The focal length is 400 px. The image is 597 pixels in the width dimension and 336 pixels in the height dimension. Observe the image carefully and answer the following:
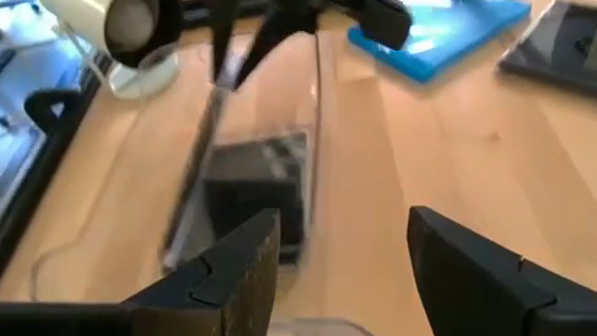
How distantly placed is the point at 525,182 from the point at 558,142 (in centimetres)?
5.6

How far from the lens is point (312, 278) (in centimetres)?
31.0

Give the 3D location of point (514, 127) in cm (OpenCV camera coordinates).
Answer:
(19.8, -3.7, 36.2)

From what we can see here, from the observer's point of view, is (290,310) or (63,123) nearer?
(290,310)

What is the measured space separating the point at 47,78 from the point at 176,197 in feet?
7.96

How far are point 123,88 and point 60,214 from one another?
18.8 centimetres

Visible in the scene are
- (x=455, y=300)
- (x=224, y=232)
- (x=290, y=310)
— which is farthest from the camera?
(x=224, y=232)

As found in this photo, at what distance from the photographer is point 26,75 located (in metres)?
2.38

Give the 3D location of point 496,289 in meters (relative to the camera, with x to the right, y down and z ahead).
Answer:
(0.032, 0.020, 0.065)

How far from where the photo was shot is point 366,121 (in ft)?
1.33

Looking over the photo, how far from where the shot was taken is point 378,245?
0.32 meters

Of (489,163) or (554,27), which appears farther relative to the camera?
(554,27)

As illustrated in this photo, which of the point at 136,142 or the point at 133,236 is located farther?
the point at 136,142

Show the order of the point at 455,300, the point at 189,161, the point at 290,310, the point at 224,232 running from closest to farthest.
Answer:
the point at 455,300, the point at 290,310, the point at 224,232, the point at 189,161

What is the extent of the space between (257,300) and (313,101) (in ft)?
1.24

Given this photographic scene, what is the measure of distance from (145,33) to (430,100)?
33.6 centimetres

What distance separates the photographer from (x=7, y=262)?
382 millimetres

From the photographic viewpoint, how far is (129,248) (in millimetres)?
365

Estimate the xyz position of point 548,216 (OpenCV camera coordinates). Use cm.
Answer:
(19.0, 3.6, 30.2)

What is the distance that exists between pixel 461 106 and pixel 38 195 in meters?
0.46

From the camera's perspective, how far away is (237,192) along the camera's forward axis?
379 mm

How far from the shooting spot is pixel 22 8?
2.95 m

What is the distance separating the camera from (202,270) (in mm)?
70
